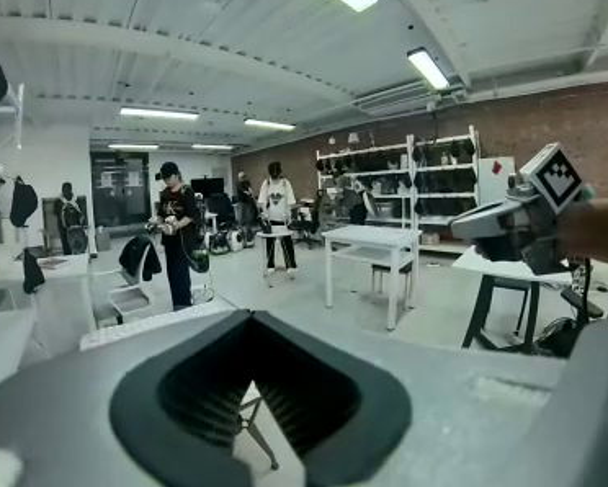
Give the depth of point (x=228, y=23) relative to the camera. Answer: 5.4 ft
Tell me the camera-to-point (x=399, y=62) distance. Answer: 8.7 ft
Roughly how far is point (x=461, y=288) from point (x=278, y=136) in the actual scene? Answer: 13.4 ft
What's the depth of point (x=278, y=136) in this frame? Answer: 15.6 ft
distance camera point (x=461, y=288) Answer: 9.2 ft
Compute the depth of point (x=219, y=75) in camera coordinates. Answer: 8.7 ft
